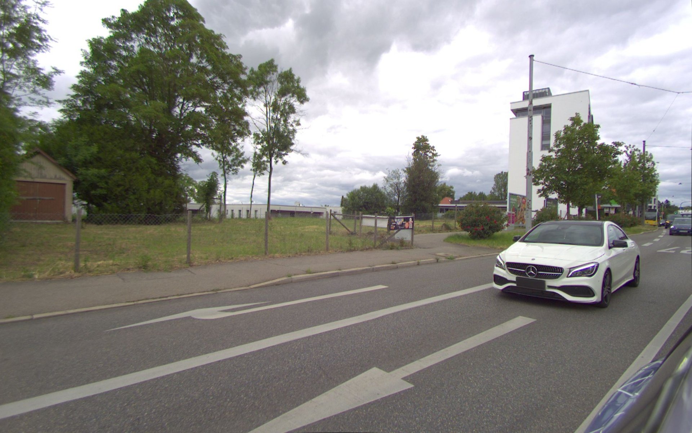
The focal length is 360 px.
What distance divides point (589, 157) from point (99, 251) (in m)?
29.5

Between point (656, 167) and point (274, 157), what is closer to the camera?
point (274, 157)

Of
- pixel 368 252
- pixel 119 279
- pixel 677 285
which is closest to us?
pixel 119 279

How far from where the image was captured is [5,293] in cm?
598

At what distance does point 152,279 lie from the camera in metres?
7.36

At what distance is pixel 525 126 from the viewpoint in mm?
72733

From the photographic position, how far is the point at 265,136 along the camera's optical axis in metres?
32.9

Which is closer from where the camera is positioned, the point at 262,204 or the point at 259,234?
the point at 259,234

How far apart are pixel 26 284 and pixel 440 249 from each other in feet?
40.9

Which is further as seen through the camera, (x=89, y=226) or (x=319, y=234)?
(x=89, y=226)

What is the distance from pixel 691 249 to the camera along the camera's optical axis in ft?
51.4

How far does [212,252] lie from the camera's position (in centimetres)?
1061

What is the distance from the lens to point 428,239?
18.3 meters

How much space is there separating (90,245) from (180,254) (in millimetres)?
3508

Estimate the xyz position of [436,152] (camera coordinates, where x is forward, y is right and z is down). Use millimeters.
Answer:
(67012, 17742, -10738)

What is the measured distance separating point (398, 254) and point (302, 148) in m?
24.1

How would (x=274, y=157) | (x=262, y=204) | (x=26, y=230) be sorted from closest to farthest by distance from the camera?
(x=26, y=230), (x=274, y=157), (x=262, y=204)

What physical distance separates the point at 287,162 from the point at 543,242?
27584 mm

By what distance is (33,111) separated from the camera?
60.0 feet

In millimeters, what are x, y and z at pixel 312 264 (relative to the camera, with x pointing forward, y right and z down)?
(9440, -754, 1330)

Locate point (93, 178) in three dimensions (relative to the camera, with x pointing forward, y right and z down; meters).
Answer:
(19.61, -13.60, -1.78)

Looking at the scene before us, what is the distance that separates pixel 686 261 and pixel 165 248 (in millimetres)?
16964

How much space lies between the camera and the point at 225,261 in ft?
31.1
